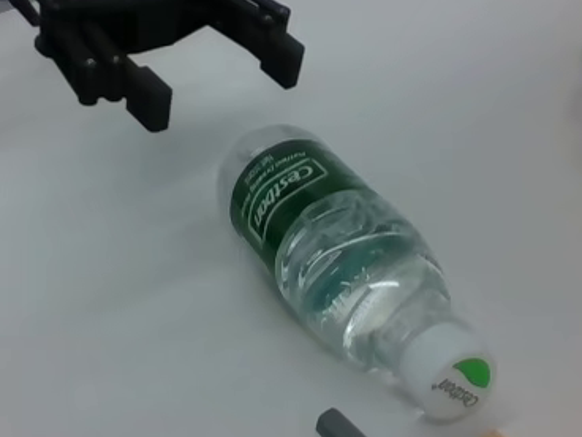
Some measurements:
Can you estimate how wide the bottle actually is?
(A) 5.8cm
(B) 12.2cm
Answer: A
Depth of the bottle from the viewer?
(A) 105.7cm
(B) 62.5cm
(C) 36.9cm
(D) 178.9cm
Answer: C
